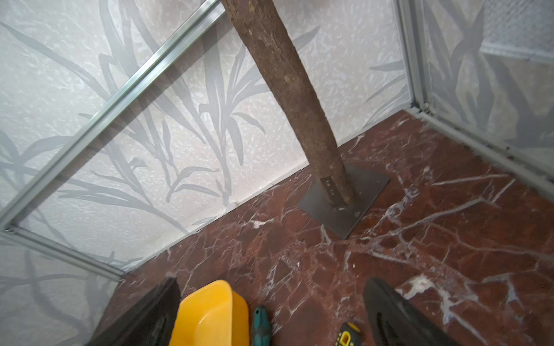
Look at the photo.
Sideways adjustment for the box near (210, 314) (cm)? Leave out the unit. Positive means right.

-13.0

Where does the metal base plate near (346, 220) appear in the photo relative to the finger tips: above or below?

above

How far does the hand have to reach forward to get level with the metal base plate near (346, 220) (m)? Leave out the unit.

0.236

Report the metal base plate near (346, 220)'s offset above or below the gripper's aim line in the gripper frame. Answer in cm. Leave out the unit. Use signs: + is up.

-15.3

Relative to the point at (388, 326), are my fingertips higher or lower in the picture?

higher

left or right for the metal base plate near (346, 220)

right

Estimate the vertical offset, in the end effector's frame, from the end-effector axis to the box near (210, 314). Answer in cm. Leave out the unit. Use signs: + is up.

-34.9

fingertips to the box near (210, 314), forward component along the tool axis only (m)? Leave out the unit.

0.183

